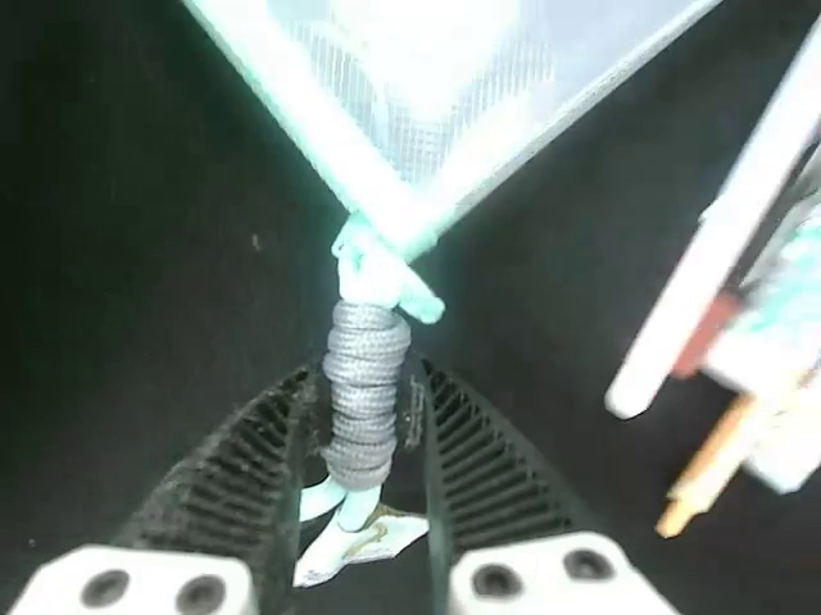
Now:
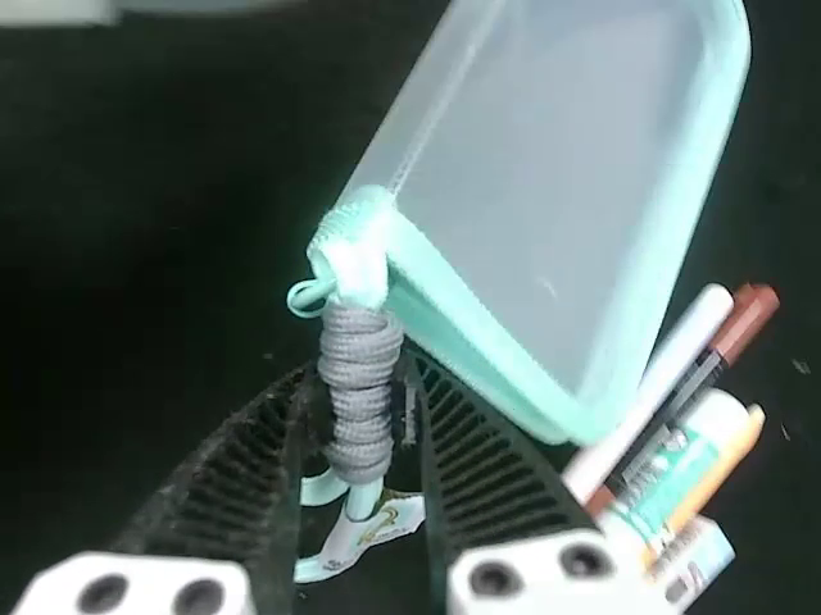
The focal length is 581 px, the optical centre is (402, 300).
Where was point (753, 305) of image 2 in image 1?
out of view
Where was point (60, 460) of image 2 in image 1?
[88, 421]
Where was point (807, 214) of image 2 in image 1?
out of view
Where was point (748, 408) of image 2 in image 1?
out of view
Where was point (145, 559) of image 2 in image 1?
on the gripper
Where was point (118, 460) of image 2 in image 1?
[144, 408]
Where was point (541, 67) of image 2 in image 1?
out of view
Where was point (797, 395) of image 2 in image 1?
out of view
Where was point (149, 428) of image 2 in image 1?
[162, 369]
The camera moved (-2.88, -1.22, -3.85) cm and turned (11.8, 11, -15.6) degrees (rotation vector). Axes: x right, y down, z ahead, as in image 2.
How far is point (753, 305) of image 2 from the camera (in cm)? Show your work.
In image 1: out of view, so can't triangulate
Estimated depth ~ 25.1 cm
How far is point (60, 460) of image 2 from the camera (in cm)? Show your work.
In image 1: (88, 421)
Lens distortion: small
Corrected for the turn = (88, 421) rotated by (-11.8, -11, 15.6) degrees = (-143, 453)
Shift in x = -143 - 60 = -203 px
Pixels from centre = -143 - 402 = -545 px
Depth = (focal length * move right - pixels from centre * move ahead) / shift = (581 * (-2.88) - (-545) * (-3.85)) / (-203) = (-1673.28 - 2098.25) / (-203) = -3771.53 / (-203) = 18.6 cm
